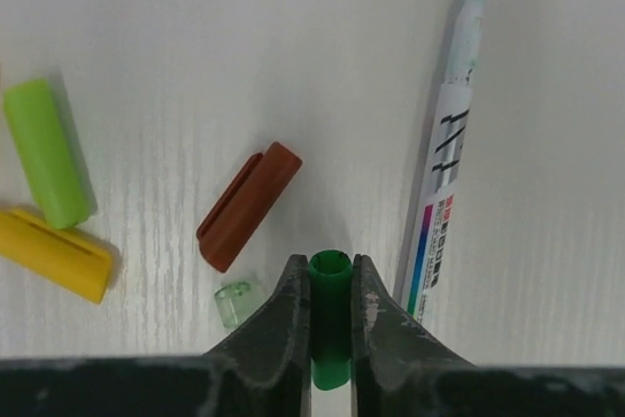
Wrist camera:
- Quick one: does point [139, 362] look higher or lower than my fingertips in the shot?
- In the shot, point [139, 362] appears lower than the fingertips.
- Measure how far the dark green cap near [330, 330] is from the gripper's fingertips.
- The fingertips are 30mm from the dark green cap near [330, 330].
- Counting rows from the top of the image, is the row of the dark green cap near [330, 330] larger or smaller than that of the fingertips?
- The row number is larger for the dark green cap near [330, 330].
